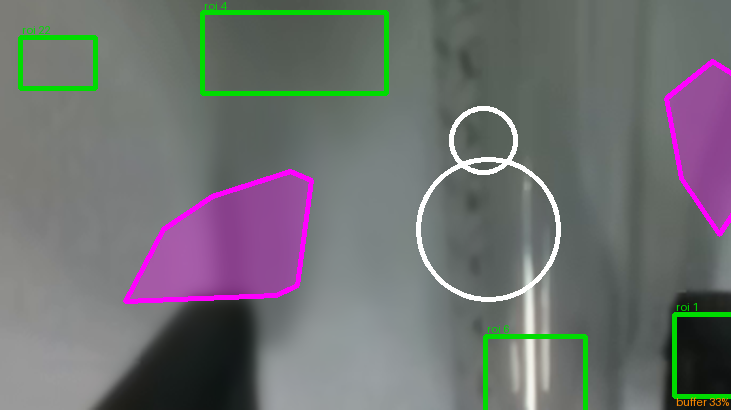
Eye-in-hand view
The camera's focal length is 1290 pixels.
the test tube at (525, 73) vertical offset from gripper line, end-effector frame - up by 2.7 centimetres
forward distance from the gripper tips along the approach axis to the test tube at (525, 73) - 0.7 centimetres
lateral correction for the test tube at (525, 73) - right by 0.7 centimetres
